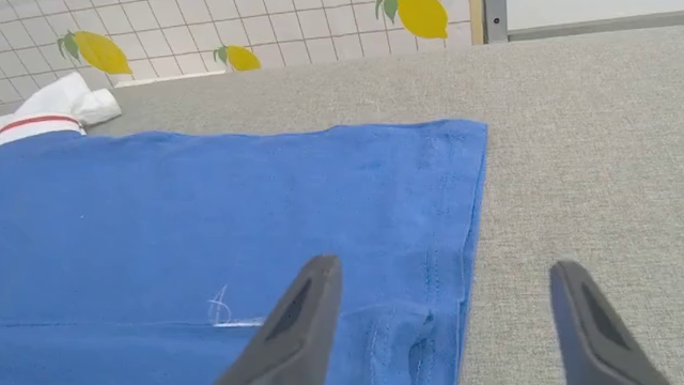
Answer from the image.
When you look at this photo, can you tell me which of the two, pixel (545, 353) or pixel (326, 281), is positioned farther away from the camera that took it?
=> Pixel (545, 353).
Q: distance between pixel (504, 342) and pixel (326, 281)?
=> Approximately 12.7 centimeters.
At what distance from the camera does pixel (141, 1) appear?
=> 89.0 centimeters, roughly.
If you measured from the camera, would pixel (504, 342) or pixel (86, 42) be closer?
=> It looks like pixel (504, 342) is nearer.
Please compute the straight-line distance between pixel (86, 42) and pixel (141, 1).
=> Around 13.9 centimeters.
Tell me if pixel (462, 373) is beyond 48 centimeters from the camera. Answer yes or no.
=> no
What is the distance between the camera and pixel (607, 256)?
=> I'd estimate 21.9 centimeters.
